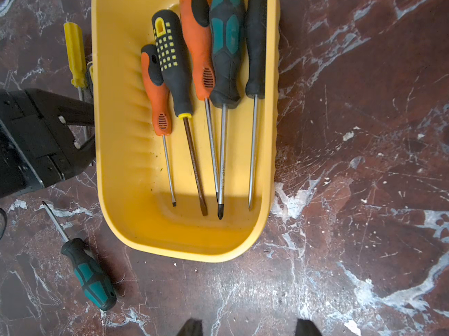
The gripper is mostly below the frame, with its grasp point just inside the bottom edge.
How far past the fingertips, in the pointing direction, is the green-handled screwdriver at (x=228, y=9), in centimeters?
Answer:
~17.4 centimeters
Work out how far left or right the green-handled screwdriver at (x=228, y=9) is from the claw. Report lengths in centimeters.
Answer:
left: 1.7 centimeters
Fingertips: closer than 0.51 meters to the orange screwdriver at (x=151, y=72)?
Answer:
yes
